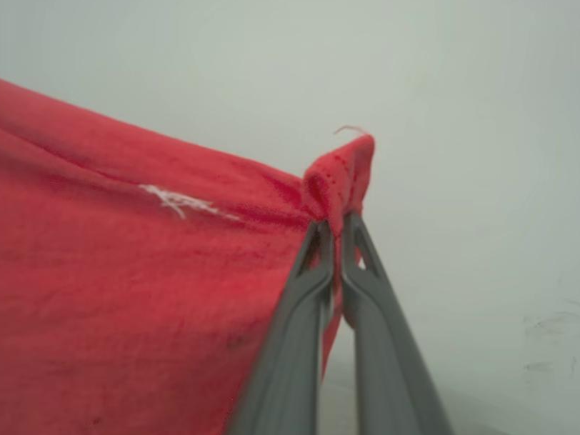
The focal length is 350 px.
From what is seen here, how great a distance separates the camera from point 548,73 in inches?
15.39

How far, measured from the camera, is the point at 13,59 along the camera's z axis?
602 mm

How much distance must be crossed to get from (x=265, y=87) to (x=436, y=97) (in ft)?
0.783

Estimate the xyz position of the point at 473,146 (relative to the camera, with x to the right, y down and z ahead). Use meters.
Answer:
(0.251, -0.098, 0.450)

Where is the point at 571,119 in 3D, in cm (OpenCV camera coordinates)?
(36.2, -12.6, 40.1)

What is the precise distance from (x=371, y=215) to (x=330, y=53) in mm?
239

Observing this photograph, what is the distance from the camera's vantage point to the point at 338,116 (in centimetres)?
49.0

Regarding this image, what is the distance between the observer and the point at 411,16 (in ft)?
1.365

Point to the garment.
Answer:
(57, 272)

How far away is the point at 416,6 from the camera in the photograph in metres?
0.411

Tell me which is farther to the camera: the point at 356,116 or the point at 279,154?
the point at 279,154

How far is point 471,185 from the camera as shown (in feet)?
1.543

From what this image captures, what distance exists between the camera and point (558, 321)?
50.7cm

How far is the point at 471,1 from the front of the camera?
1.279ft

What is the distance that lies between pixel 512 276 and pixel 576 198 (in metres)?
0.146

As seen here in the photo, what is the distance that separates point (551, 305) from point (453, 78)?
1.253ft

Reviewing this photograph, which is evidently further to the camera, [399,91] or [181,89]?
[181,89]

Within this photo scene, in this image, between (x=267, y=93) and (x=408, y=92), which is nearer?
(x=408, y=92)

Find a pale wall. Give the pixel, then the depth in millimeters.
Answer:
(522,93), 409 millimeters
